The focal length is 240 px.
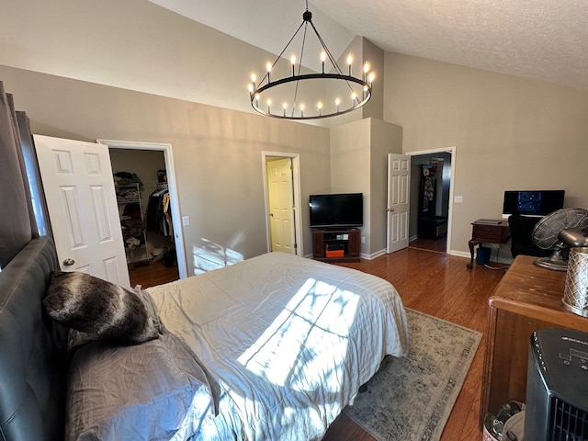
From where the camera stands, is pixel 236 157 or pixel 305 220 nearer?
pixel 236 157

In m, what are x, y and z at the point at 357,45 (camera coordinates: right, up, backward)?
(1.14, 3.11, -4.25)

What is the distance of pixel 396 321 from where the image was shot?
1689 millimetres

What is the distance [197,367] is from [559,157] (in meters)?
4.96

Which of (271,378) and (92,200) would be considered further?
(92,200)

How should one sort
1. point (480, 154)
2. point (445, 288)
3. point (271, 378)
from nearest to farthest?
point (271, 378)
point (445, 288)
point (480, 154)

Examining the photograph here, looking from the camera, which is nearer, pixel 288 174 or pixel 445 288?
pixel 445 288

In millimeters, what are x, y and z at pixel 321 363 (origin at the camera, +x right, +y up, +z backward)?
(134, -708, -1183)

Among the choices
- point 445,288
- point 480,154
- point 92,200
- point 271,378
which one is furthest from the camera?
point 480,154

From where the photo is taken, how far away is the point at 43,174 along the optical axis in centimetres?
188

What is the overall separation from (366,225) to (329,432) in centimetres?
341

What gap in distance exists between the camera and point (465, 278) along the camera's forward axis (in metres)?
3.40

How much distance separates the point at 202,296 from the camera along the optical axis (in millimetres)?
1750

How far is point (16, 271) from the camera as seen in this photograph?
80cm

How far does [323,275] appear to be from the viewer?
6.33ft

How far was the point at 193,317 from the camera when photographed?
1471 mm

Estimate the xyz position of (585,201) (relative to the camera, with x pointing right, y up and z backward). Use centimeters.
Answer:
(392, 25, -321)

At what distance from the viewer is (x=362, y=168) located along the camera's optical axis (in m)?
4.30

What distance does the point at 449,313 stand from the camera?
254 cm

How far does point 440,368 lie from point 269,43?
185 inches

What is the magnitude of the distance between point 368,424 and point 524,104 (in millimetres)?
4639

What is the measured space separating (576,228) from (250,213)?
129 inches

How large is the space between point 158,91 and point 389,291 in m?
3.44
